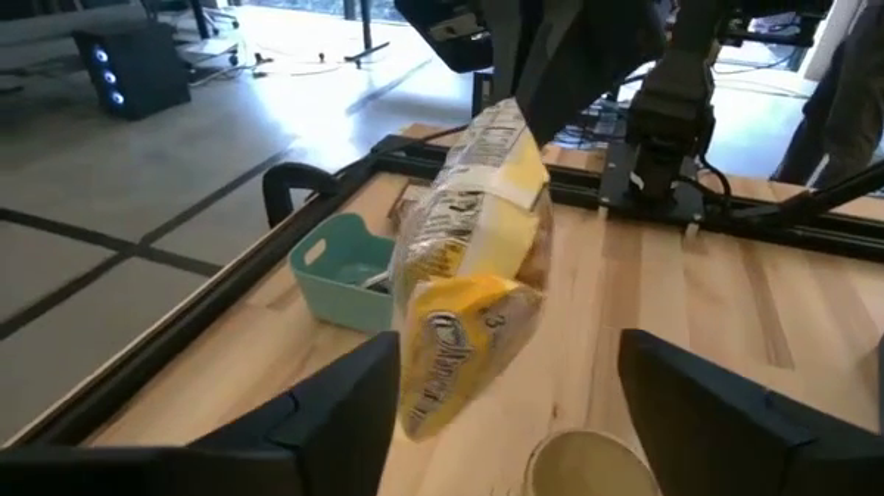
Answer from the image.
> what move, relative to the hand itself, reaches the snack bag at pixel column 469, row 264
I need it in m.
left: 0.012 meters, up: 0.012 meters, forward: 0.027 meters
